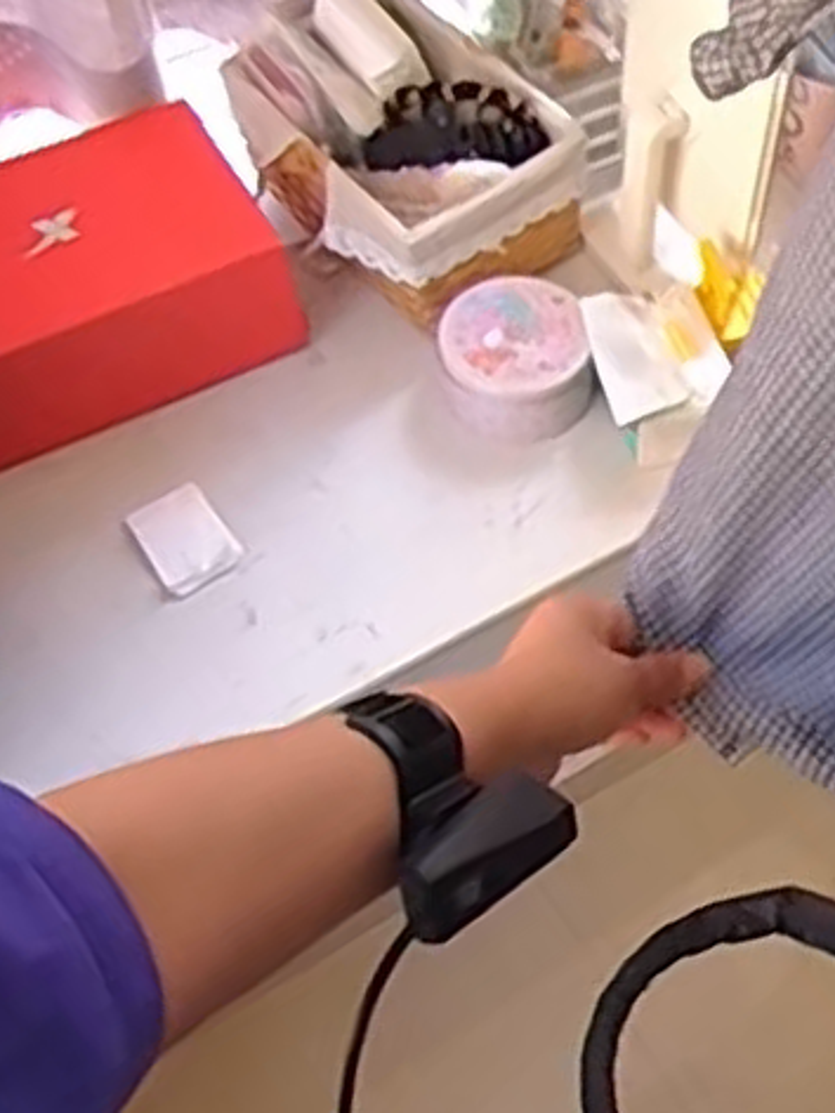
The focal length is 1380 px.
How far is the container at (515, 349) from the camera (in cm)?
117.9
